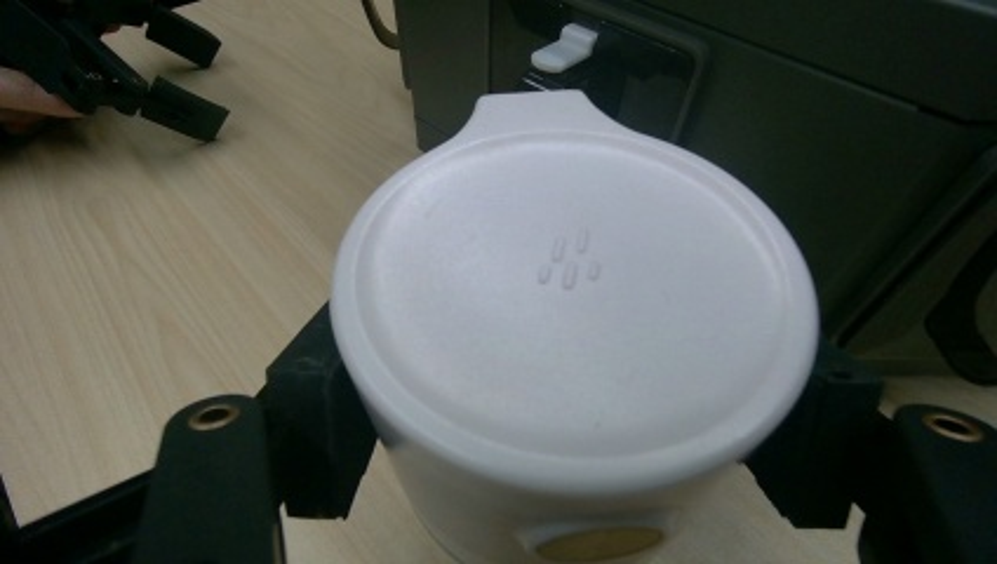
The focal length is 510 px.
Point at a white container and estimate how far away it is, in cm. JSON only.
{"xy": [577, 304], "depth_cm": 7.1}
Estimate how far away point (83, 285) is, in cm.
22.8
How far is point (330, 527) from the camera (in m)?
0.17
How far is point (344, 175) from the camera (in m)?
0.28
